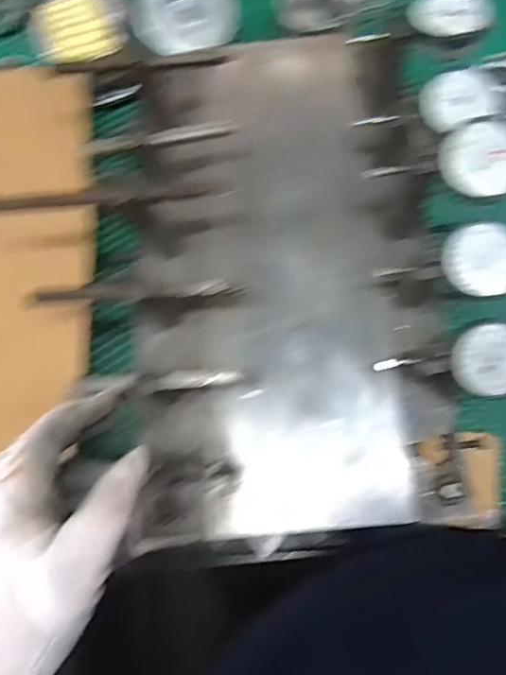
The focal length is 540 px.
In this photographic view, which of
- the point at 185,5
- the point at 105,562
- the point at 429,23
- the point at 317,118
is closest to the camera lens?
the point at 105,562

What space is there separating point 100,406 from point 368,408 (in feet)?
0.656

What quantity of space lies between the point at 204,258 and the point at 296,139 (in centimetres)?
13.1

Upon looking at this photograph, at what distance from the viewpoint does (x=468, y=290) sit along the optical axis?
346 millimetres

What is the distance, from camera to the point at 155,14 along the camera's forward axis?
1.825 ft

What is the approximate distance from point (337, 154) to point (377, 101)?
0.058 meters

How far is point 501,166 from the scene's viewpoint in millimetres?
328

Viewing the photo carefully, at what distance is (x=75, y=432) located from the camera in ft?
0.965

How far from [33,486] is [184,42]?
0.481m

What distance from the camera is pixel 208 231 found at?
1.529 feet

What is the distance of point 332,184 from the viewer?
451 millimetres

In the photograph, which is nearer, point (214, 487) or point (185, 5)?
point (214, 487)

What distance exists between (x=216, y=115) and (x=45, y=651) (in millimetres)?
408

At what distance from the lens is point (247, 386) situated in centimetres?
43.4

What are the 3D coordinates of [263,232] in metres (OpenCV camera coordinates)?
(0.009, -0.092, 0.464)

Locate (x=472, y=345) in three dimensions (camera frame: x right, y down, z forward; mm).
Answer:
(150, 5, 363)

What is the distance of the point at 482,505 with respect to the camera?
510mm

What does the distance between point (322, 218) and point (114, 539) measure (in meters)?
0.298

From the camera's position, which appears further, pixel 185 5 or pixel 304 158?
pixel 185 5

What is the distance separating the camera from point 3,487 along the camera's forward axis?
0.266 meters

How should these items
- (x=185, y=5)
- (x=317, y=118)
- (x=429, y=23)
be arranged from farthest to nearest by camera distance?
1. (x=185, y=5)
2. (x=317, y=118)
3. (x=429, y=23)

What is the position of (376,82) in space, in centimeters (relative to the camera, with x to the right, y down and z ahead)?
(10.5, -21.6, 44.0)

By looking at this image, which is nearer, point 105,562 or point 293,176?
point 105,562
